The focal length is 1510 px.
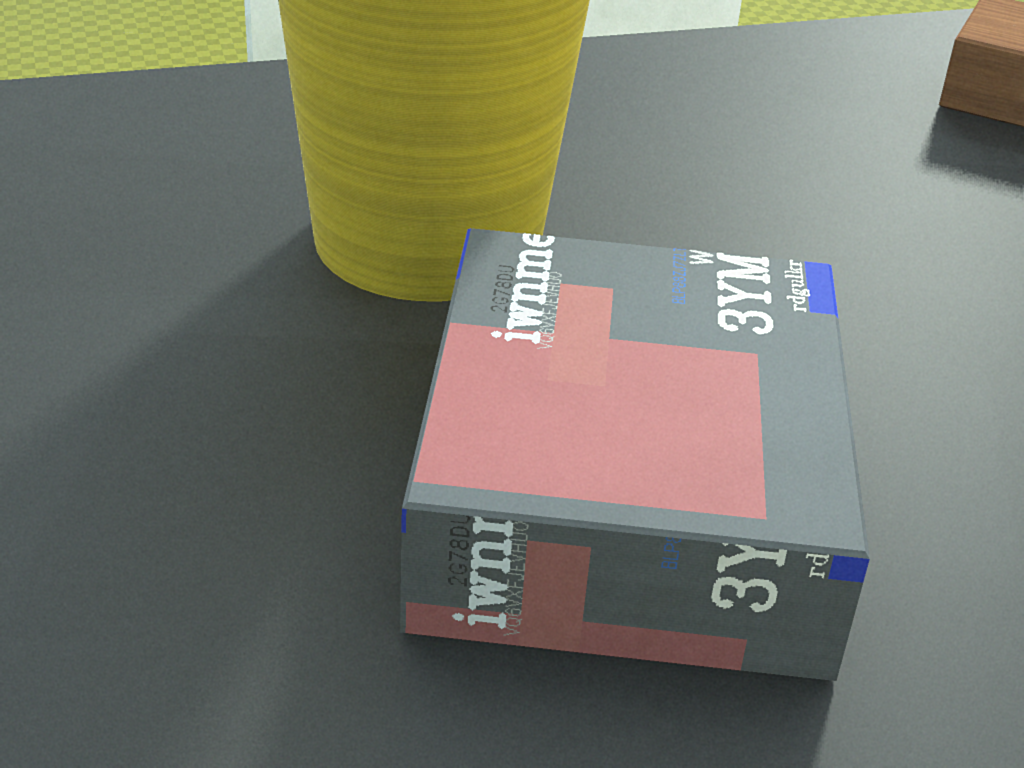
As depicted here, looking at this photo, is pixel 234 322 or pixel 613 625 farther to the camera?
pixel 234 322

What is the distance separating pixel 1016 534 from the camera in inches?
11.00

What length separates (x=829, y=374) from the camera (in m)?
0.267

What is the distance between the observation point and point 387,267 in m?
0.325

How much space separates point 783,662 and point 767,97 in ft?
0.706

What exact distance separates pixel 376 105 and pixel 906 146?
0.167 meters

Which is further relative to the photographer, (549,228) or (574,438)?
(549,228)

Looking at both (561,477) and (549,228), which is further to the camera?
(549,228)

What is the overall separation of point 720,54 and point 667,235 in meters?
0.105

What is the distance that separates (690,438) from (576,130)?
166mm

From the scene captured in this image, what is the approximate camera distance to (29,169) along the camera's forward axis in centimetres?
36.5

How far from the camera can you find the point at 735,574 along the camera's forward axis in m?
0.235

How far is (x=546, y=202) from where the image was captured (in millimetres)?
334

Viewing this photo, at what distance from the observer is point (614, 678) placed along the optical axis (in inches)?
9.68

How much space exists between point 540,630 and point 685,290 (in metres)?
0.075

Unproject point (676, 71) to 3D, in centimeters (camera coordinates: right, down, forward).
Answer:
(4.7, -8.9, 42.9)

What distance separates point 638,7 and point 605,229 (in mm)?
1439

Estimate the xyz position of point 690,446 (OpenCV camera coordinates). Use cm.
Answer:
(2.9, 1.0, 24.8)

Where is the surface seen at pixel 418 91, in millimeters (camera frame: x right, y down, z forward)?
(-18, -57, 293)

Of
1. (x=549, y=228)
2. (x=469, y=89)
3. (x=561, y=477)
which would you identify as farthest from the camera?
(x=549, y=228)

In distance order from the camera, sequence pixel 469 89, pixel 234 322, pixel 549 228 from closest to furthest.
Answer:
pixel 469 89
pixel 234 322
pixel 549 228

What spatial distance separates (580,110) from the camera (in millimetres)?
406

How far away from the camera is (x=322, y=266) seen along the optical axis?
13.32 inches
